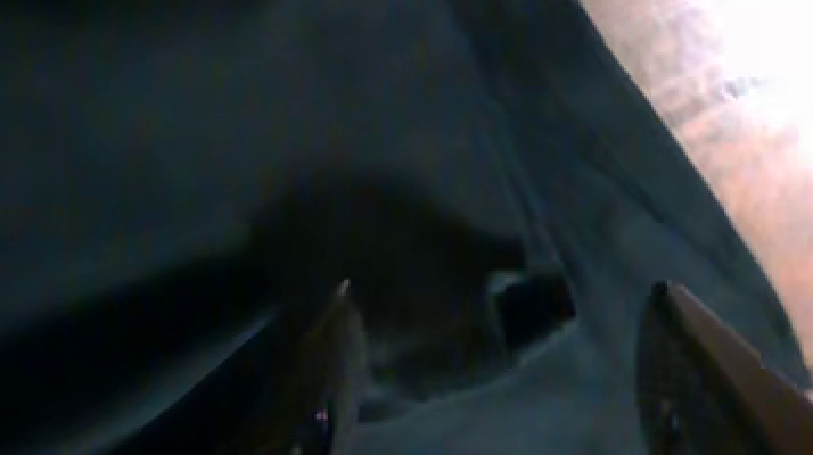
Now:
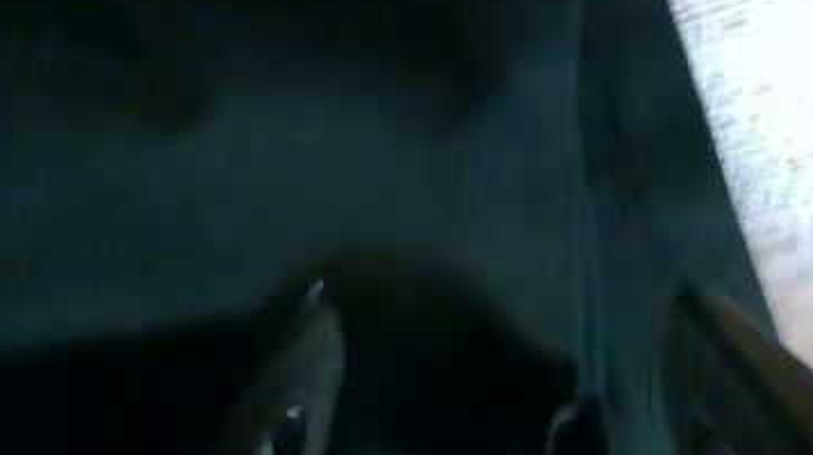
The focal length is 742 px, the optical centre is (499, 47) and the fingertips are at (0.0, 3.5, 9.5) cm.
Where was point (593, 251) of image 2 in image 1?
[510, 132]
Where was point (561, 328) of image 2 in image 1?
[500, 212]
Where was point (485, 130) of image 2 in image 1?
[370, 33]
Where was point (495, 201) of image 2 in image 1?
[412, 97]
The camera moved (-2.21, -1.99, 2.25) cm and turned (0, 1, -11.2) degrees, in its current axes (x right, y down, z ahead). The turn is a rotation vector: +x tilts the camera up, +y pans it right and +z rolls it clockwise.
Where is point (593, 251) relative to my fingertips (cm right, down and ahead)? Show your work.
Match in image 1: (510, 132)
Lens distortion: small
Without the rotation = (510, 132) rotated by (0, -1, 11.2) degrees = (480, 131)
Shift in y = 131 - 251 = -120 px
Pixels from centre = 131 - 47 = 84 px
Depth = (focal length · move down - pixels from centre · move ahead) / shift = (742 · (-1.99) - 84 · 2.25) / (-120) = (-1476.58 - 189) / (-120) = -1665.58 / (-120) = 13.9 cm
Right of the camera = (x - centre x) · depth / focal length = (593 - 499) · 13.9 / 742 = 1.8 cm
Down from the camera = (y - centre y) · depth / focal length = (251 - 47) · 13.9 / 742 = 3.8 cm
Offset = (right, down, depth) - fingertips = (1.8, 3.8, 13.9) - (0.0, 3.5, 9.5) = (1.8, 0.3, 4.4) cm
Is that point where the fingertips would close? no
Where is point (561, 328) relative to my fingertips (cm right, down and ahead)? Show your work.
Match in image 1: (500, 212)
Lens distortion: small
Without the rotation = (500, 212) rotated by (0, -1, 11.2) degrees = (455, 208)
Shift in y = 208 - 328 = -120 px
Pixels from centre = 208 - 47 = 161 px
Depth = (focal length · move down - pixels from centre · move ahead) / shift = (742 · (-1.99) - 161 · 2.25) / (-120) = (-1476.58 - 362.25) / (-120) = -1838.83 / (-120) = 15.3 cm
Right of the camera = (x - centre x) · depth / focal length = (561 - 499) · 15.3 / 742 = 1.3 cm
Down from the camera = (y - centre y) · depth / focal length = (328 - 47) · 15.3 / 742 = 5.8 cm
Offset = (right, down, depth) - fingertips = (1.3, 5.8, 15.3) - (0.0, 3.5, 9.5) = (1.3, 2.3, 5.8) cm
Is that point where the fingertips would close? no
